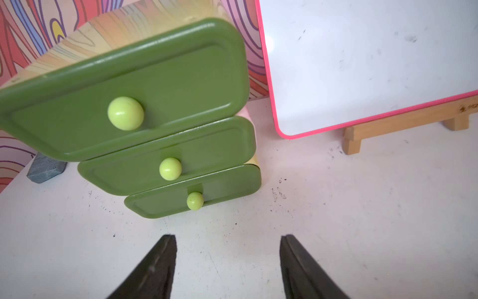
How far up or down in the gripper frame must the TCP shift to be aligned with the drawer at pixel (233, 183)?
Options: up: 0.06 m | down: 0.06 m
down: 0.06 m

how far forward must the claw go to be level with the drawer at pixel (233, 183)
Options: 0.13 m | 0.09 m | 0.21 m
0.13 m

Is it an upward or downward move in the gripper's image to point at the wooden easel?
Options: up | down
up

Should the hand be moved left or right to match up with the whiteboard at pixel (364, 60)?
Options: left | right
right

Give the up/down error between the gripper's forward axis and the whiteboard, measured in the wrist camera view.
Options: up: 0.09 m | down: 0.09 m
up: 0.09 m

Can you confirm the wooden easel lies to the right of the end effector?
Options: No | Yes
Yes

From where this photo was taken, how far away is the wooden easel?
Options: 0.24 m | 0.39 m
0.24 m

